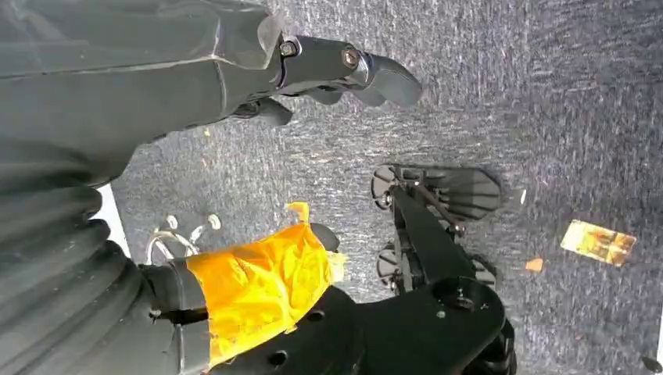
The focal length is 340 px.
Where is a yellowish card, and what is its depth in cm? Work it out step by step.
Pixel: (593, 241)
Edge pixels: (593, 258), (602, 228)
Apparent size = sqrt((602 - 593)^2 + (258 - 228)^2) = 31 px
True size: about 5.2 cm
Depth = focal length * true size / apparent size = 340 * 5.2 / 31 = 57.0 cm
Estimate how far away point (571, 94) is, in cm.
49.5
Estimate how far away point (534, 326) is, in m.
0.624
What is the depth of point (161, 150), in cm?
100.0
